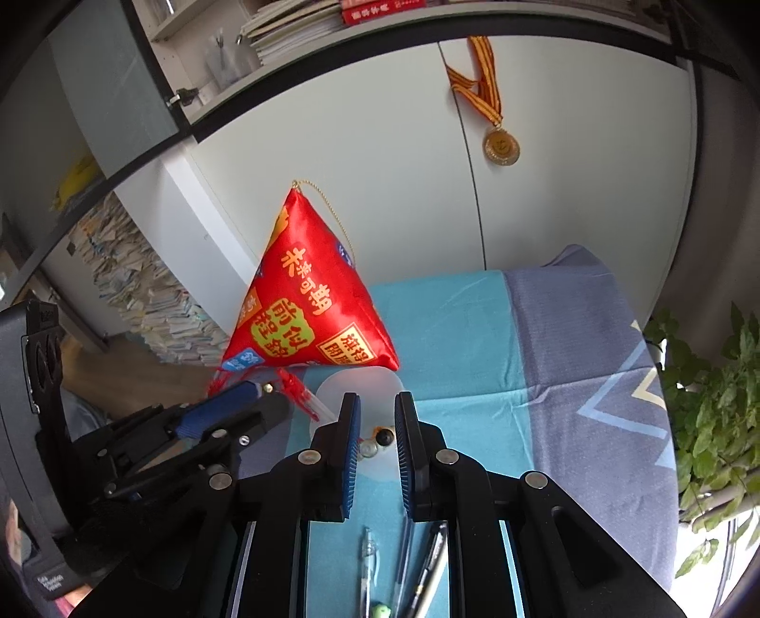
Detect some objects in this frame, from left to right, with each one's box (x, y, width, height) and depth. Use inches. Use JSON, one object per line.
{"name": "pen", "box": [391, 512, 23, 106], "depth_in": 8.0}
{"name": "pen", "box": [406, 522, 40, 96], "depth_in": 7.5}
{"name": "gold medal", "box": [483, 127, 37, 39], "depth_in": 15.0}

